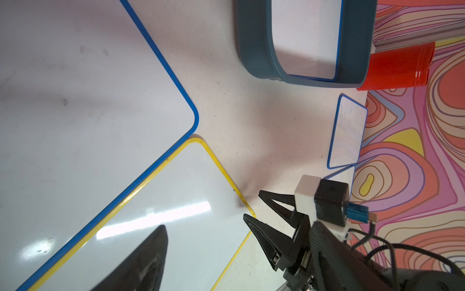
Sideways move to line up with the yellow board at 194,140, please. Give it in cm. 4.8 cm left
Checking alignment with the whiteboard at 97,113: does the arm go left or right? Left
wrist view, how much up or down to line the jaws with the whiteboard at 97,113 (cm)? 4.5 cm up
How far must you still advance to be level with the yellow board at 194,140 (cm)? 12.4 cm
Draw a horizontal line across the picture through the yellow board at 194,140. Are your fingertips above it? No
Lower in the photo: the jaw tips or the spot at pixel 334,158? The jaw tips
